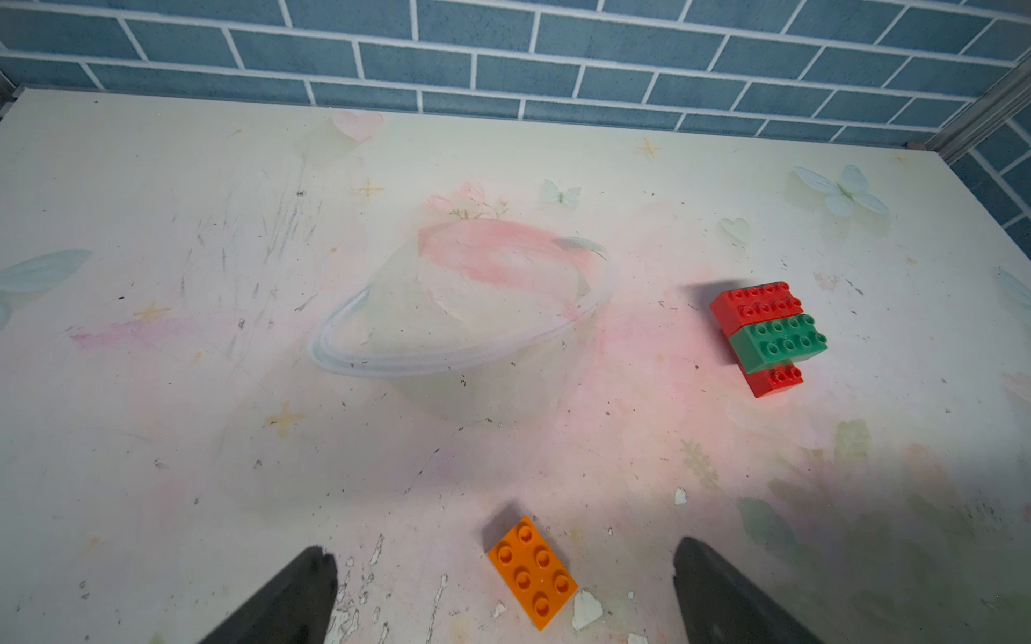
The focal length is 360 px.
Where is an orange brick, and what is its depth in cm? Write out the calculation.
Location: (533, 572)
Edge pixels: (510, 590), (556, 556)
Size in the image = √((556 - 510)² + (590 - 556)²) = 57 px
Physical size ≈ 3.1 cm
Depth = focal length · physical size / size in the image = 360 · 3.1 / 57 = 19.6 cm
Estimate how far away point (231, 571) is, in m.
0.21
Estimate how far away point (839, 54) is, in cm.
41.5
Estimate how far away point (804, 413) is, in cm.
30.2
